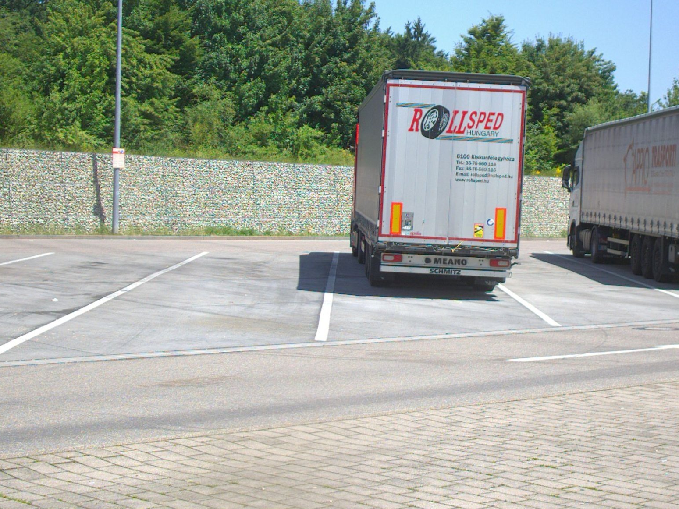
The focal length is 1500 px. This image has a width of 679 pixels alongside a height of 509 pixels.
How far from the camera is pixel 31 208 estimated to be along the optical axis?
152 ft

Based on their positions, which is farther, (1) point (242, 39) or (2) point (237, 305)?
(1) point (242, 39)

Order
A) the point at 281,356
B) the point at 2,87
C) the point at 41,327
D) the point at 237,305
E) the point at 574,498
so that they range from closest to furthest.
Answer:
the point at 574,498 → the point at 281,356 → the point at 41,327 → the point at 237,305 → the point at 2,87

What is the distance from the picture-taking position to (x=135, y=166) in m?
48.1

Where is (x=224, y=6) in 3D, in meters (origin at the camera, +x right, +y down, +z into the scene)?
(-4.36, -9.32, 56.73)

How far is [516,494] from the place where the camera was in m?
7.74

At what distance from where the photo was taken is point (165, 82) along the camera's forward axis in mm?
53088

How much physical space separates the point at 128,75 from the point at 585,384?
40463 millimetres

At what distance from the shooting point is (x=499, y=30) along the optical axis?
6961 cm

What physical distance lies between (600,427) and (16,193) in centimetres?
3773

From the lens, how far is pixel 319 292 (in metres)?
27.1

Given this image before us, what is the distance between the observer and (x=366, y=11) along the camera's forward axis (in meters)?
61.6

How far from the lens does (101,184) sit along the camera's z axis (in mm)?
48224

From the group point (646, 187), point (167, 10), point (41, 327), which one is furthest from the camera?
point (167, 10)

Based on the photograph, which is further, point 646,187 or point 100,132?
point 100,132

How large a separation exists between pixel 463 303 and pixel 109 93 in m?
27.3

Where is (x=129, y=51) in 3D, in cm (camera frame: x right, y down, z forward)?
(-719, -689, 5150)

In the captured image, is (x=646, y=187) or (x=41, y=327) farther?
(x=646, y=187)

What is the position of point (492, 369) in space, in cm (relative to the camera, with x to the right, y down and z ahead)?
(157, 117, 1543)

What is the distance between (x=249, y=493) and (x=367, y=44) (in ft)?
178

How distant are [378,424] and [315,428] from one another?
20.8 inches

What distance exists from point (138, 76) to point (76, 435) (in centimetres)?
4343

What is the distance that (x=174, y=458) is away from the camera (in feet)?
28.0
